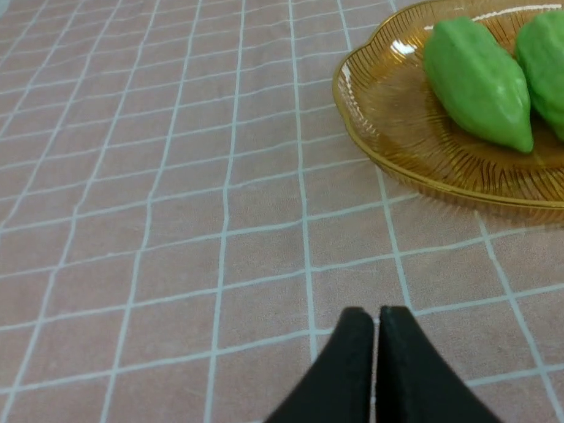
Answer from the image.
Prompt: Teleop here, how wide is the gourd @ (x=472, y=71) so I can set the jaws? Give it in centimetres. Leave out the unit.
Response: 4.6

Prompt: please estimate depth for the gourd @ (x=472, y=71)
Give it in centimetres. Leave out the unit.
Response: 31.0

